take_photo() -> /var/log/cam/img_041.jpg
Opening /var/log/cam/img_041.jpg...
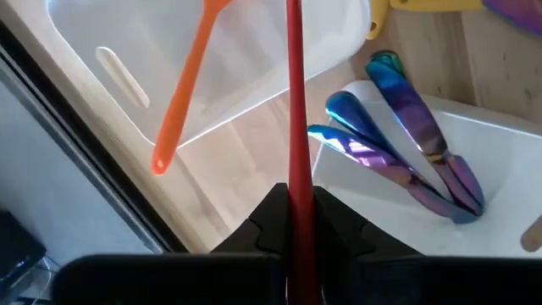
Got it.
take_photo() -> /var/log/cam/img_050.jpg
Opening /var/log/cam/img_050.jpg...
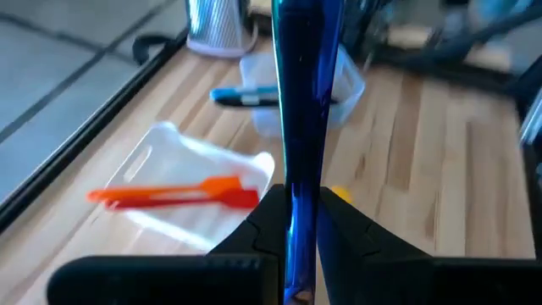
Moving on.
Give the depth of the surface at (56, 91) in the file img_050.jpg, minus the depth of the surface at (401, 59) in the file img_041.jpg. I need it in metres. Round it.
1.58 metres
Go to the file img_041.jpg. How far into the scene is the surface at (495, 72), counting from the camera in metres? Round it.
About 0.22 metres
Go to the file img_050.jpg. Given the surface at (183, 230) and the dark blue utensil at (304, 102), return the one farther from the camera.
The surface at (183, 230)
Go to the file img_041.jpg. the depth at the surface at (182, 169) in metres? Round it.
About 0.35 metres
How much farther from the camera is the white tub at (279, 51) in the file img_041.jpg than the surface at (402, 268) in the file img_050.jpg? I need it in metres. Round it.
0.21 metres
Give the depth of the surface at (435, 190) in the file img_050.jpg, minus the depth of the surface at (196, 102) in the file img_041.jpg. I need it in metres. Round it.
0.15 metres
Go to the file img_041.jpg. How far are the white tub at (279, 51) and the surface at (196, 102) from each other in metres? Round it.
About 0.11 metres
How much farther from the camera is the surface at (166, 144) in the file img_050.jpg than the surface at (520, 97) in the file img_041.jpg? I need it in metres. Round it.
0.20 metres
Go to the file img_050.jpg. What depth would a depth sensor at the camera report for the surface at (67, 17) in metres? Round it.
About 2.28 metres
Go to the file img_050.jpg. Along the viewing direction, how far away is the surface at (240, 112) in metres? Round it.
About 0.53 metres
